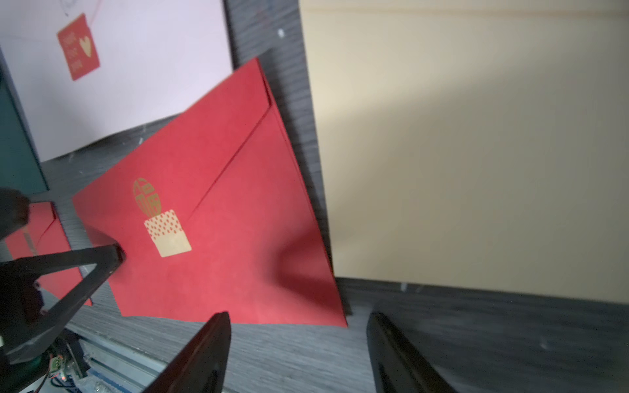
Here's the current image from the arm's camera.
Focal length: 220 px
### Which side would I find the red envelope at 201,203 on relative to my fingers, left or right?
left

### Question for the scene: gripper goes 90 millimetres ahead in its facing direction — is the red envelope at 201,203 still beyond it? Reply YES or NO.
NO

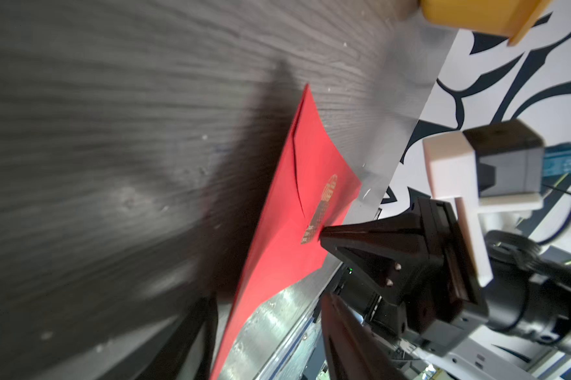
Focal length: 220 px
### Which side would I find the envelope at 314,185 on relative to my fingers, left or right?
right

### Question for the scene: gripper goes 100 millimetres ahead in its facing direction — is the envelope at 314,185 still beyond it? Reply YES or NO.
NO

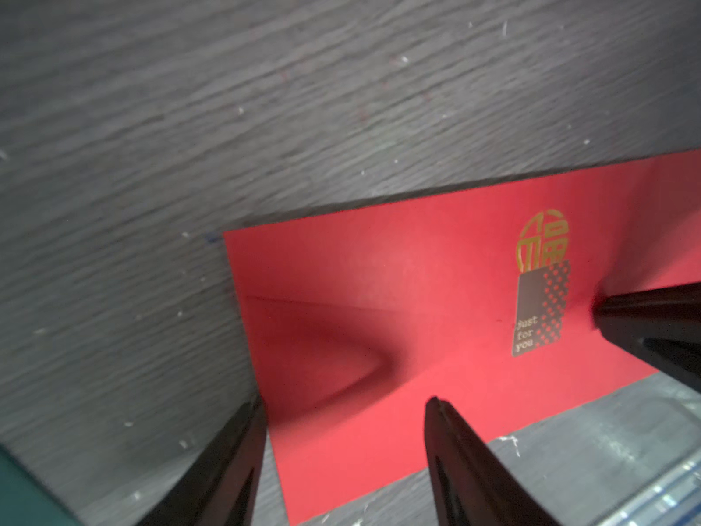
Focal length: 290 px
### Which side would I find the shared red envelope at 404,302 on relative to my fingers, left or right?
right

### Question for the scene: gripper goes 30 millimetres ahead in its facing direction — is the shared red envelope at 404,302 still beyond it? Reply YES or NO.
NO

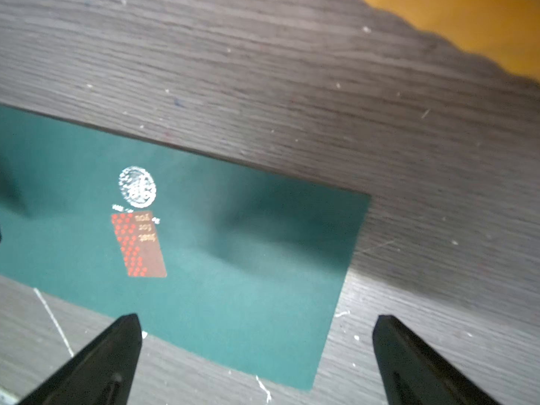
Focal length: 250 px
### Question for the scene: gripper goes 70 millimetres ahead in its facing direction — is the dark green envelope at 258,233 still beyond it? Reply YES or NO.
NO

